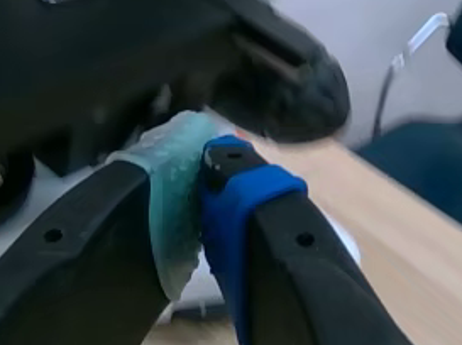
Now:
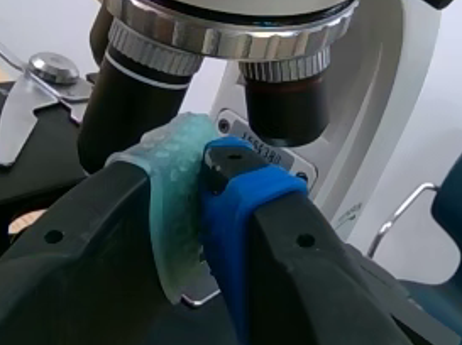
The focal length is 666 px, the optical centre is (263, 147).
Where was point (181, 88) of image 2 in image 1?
out of view
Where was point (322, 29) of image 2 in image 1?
out of view
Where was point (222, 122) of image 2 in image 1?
out of view
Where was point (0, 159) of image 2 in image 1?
out of view
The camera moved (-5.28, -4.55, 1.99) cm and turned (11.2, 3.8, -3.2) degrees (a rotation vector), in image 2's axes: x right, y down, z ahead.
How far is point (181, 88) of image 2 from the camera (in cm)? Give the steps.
Match in image 1: out of view, so can't triangulate
Estimated depth ≈ 16.0 cm
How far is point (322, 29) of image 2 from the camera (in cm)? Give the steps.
Match in image 1: out of view, so can't triangulate
Estimated depth ≈ 15.0 cm
